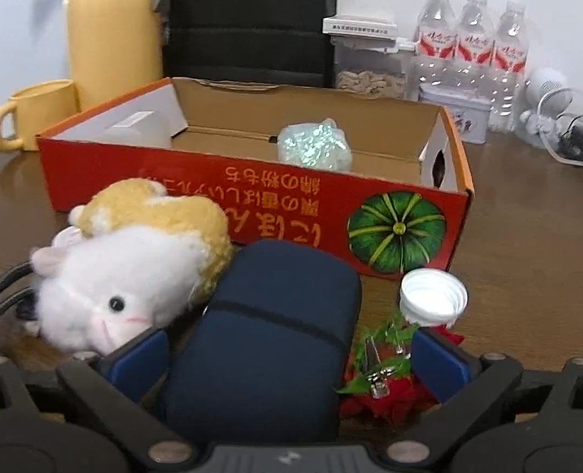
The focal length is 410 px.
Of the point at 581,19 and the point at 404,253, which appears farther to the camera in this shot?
the point at 581,19

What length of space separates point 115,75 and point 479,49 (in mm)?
535

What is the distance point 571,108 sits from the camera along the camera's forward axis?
0.53 metres

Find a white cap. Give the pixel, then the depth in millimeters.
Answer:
(433, 294), 224 millimeters

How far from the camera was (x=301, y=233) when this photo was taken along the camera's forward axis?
0.843ft

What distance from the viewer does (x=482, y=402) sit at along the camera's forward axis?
0.07m

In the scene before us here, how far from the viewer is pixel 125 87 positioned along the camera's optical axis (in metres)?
0.49

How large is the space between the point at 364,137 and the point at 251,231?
9.06 inches

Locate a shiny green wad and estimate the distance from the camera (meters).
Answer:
(315,146), 0.313 meters

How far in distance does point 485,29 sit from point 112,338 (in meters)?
0.66

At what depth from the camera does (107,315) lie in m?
0.15

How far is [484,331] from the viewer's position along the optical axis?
22.1cm

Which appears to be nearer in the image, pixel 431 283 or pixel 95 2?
pixel 431 283

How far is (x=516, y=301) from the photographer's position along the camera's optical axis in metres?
0.24

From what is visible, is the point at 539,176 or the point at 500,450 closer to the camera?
the point at 500,450

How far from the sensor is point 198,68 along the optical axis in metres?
0.60

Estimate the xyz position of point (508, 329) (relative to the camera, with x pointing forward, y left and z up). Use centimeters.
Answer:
(22.1, -13.4, -5.8)

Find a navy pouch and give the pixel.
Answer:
[269, 340]

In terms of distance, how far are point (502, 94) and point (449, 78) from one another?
9.3 cm

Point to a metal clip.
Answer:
[380,387]

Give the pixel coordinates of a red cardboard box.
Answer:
(205,188)

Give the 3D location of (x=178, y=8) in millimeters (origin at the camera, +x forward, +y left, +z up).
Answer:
(552, 180, 362)
